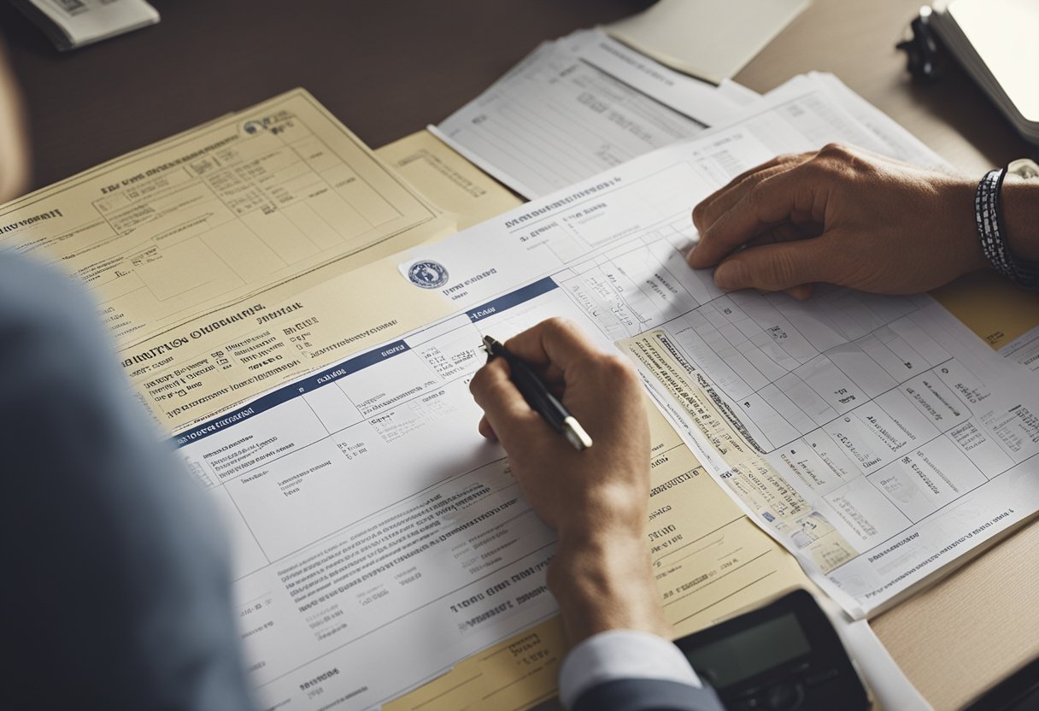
In the real scene, the ballpoint pen seen at (x=539, y=395) and the white form seen at (x=578, y=114) are separated by 34.2 centimetres, point to point.
A string stretched from the spot at pixel (x=757, y=302) to the spot at pixel (x=156, y=18) would measure 55.4 centimetres.
Between the spot at pixel (x=757, y=302) and the white form seen at (x=578, y=114), the nearer to the camera turns out to be the spot at pixel (x=757, y=302).
